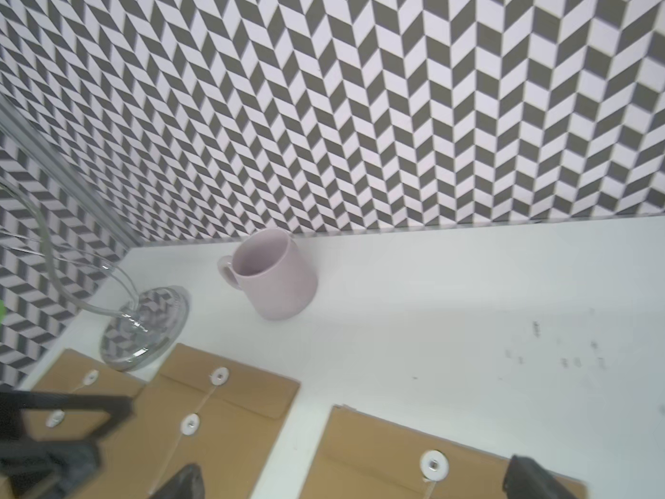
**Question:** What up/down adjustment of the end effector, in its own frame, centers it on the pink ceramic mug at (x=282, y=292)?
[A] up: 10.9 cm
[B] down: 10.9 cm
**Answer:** B

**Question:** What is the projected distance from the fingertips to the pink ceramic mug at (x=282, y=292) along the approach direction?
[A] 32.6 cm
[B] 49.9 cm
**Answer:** A

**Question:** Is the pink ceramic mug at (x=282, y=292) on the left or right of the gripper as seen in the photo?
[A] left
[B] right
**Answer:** A

